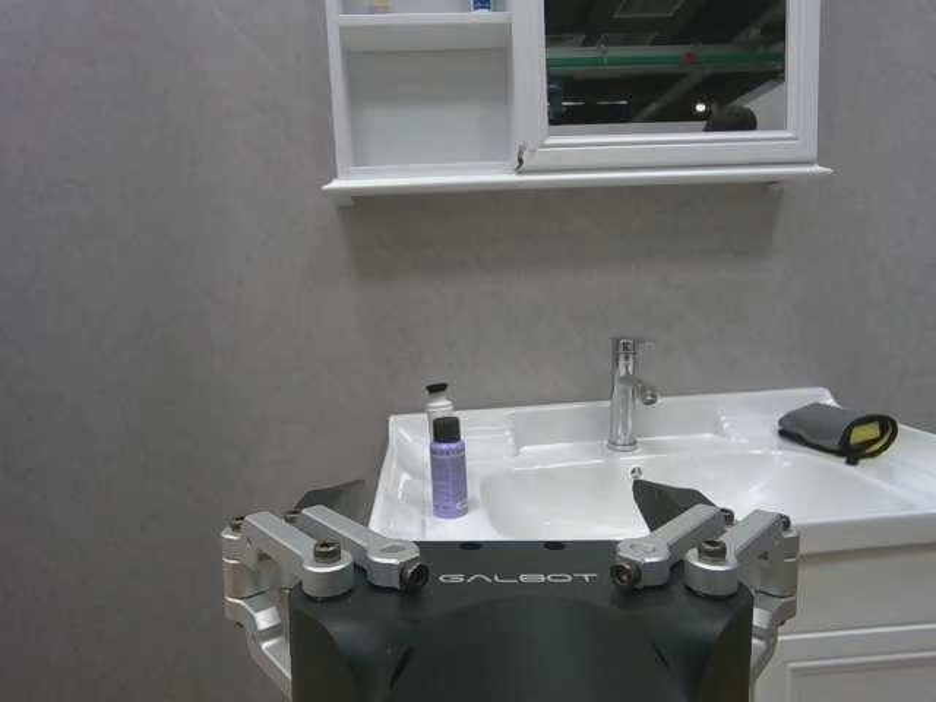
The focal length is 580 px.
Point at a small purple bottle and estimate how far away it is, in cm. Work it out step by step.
Location: (446, 452)
Endpoints: (446, 417), (450, 518)
Span in the image = √((450 - 446)² + (518 - 417)²) = 101 px
Physical span ≈ 12.6 cm
Distance = focal length × physical span / span in the image = 580 × 12.6 / 101 = 72.4 cm
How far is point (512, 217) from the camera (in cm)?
99.8
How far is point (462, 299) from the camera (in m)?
1.009
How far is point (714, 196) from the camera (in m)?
1.017
